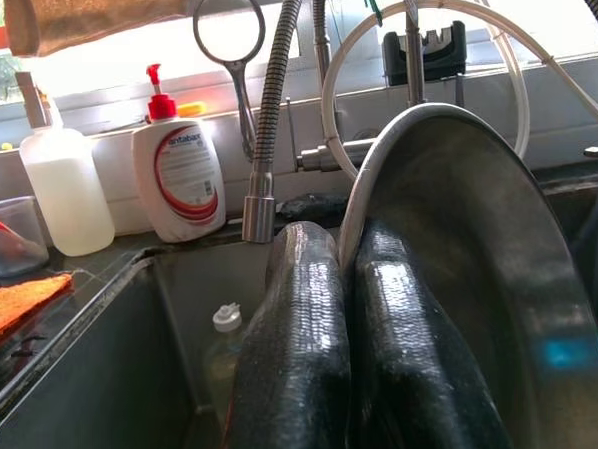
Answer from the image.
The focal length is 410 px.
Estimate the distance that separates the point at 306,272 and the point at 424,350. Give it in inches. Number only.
1.0
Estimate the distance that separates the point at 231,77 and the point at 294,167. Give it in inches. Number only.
5.7
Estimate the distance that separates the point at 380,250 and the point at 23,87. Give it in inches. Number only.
18.5
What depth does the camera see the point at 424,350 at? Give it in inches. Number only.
2.3
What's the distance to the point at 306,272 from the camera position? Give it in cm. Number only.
7.2
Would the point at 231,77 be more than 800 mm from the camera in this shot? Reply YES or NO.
NO
